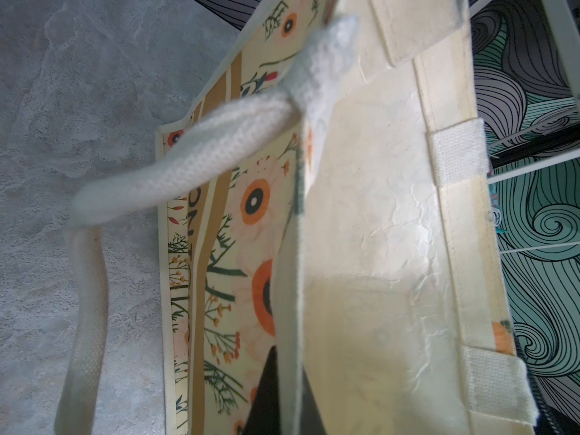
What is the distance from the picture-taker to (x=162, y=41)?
0.370 m

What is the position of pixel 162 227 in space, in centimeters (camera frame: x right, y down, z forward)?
(-16.4, 1.3, 30.4)

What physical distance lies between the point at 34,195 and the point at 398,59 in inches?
14.11

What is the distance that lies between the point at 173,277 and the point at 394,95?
0.295 meters

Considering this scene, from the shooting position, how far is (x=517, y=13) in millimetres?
458

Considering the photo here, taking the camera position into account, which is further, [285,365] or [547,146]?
[547,146]

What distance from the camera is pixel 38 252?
239mm

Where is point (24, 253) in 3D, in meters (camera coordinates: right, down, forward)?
(-0.270, 0.034, 0.233)

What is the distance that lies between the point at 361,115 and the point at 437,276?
0.460 ft

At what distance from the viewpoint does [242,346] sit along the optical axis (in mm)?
114

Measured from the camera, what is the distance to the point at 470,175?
0.655ft

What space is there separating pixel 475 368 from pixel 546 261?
713 mm

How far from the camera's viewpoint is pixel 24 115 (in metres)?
0.257

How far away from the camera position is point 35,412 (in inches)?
8.38

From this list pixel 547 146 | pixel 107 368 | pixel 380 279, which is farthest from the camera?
pixel 547 146

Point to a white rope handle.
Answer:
(199,150)

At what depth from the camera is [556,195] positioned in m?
0.673

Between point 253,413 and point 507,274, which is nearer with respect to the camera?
point 253,413
